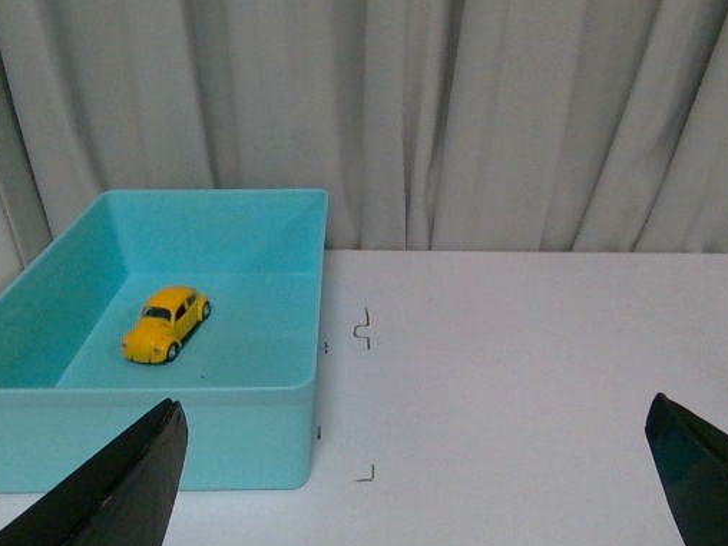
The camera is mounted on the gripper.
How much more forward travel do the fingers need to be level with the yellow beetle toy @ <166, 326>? 0.336 m or so.
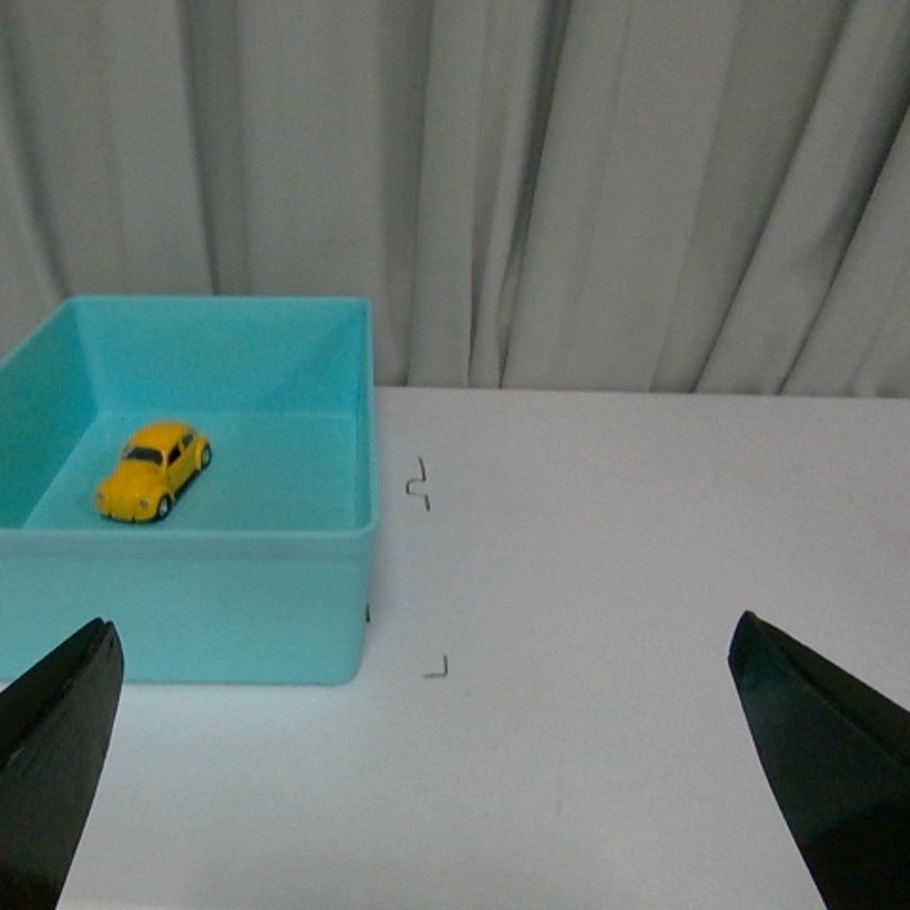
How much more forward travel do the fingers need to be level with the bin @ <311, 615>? 0.202 m or so.
